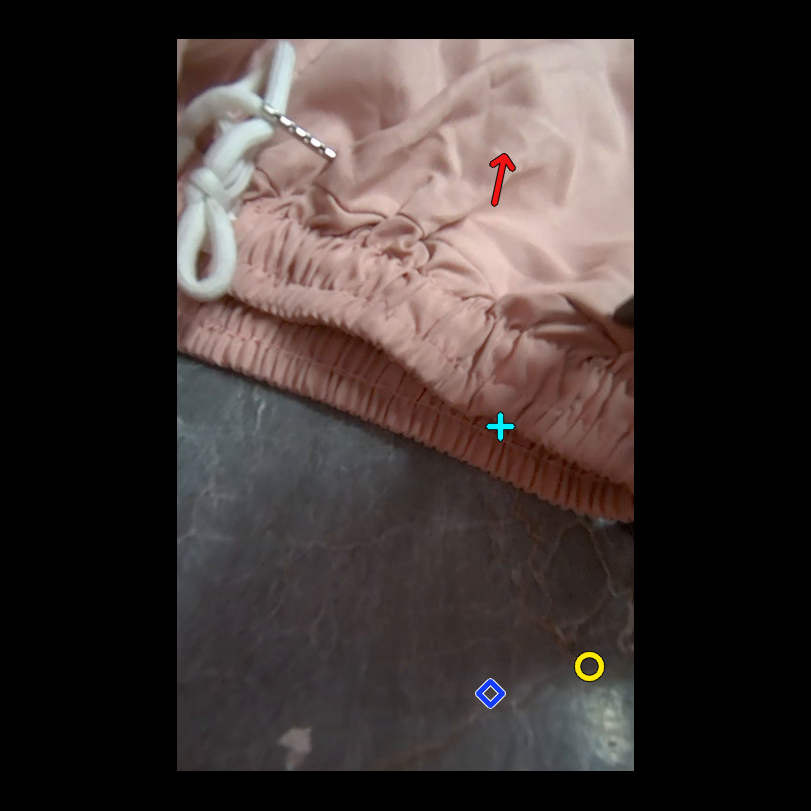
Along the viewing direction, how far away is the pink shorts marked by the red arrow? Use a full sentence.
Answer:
From the lens, the pink shorts marked by the red arrow is about 12.9 cm away.
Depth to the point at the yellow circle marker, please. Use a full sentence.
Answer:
The distance between the lens and the point at the yellow circle marker is 7.7 cm.
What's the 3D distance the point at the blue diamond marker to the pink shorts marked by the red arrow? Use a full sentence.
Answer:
The distance from the point at the blue diamond marker to the pink shorts marked by the red arrow is 16.4 cm.
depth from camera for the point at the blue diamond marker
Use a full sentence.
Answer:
The estimated depth of the point at the blue diamond marker from the camera is 7.4 cm.
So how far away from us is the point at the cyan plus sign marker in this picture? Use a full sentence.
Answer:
The point at the cyan plus sign marker has a depth from the camera of 9.6 cm.
